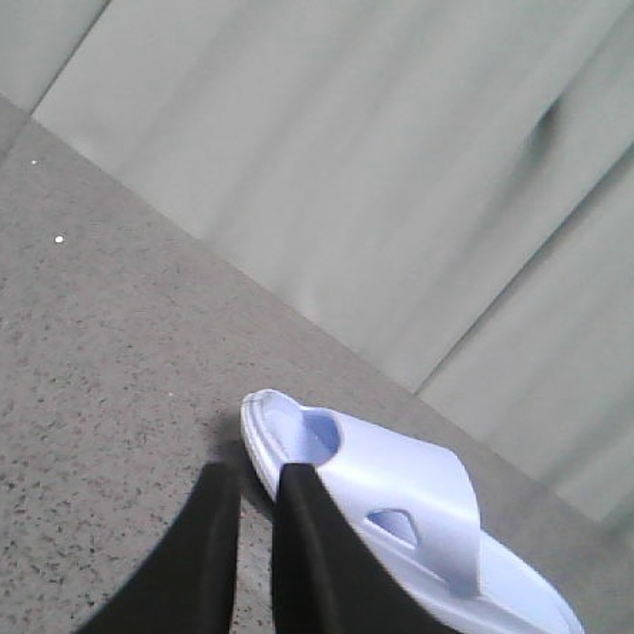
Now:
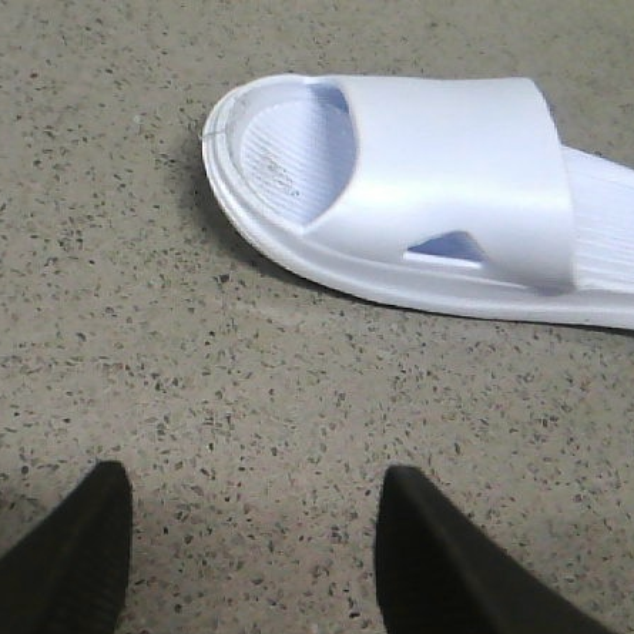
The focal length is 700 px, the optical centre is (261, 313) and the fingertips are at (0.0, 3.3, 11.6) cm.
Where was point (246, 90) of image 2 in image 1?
[271, 391]
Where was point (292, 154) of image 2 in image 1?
[288, 443]
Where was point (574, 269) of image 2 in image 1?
[478, 575]
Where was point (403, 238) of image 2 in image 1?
[364, 504]
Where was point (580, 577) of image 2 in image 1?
out of view
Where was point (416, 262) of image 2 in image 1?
[372, 529]
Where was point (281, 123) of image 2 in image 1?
[282, 424]
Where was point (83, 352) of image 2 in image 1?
[139, 501]
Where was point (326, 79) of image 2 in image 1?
[316, 409]
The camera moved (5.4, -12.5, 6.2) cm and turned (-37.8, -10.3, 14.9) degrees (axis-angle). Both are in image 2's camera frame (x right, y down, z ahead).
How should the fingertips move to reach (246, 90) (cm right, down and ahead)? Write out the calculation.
Same point in image 1: (271, 391)
Lens distortion: small
Without the rotation = (271, 391) rotated by (37.8, 10.3, -14.9) degrees = (368, -141)
Parallax in y = -141 − 90 = -231 px
Pixels from centre = -141 − 313 = -454 px
Depth = (focal length × move down − pixels from centre × move ahead) / parallax = (700 × (-12.5) − (-454) × 6.2) / (-231) = (-8750 − (-2814.8)) / (-231) = -5935.2 / (-231) = 25.7 cm
Right of the camera = (x − centre x) × depth / focal length = (246 − 261) × 25.7 / 700 = -0.6 cm
Down from the camera = (y − centre y) × depth / focal length = (90 − 313) × 25.7 / 700 = -8.2 cm
From the fingertips = (right, down, depth) − fingertips = (-0.6, -8.2, 25.7) − (0.0, 3.3, 11.6) = (-0.6, -11.5, 14.1) cm
Between the fingers? no
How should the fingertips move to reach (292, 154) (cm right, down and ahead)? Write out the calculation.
Same point in image 1: (288, 443)
Lens distortion: small
Without the rotation = (288, 443) rotated by (37.8, 10.3, -14.9) degrees = (400, -80)
Parallax in y = -80 − 154 = -234 px
Pixels from centre = -80 − 313 = -393 px
Depth = (focal length × move down − pixels from centre × move ahead) / parallax = (700 × (-12.5) − (-393) × 6.2) / (-234) = (-8750 − (-2436.6)) / (-234) = -6313.4 / (-234) = 27.0 cm
Right of the camera = (x − centre x) × depth / focal length = (292 − 261) × 27.0 / 700 = 1.2 cm
Down from the camera = (y − centre y) × depth / focal length = (154 − 313) × 27.0 / 700 = -6.1 cm
From the fingertips = (right, down, depth) − fingertips = (1.2, -6.1, 27.0) − (0.0, 3.3, 11.6) = (1.2, -9.4, 15.4) cm
Between the fingers? no
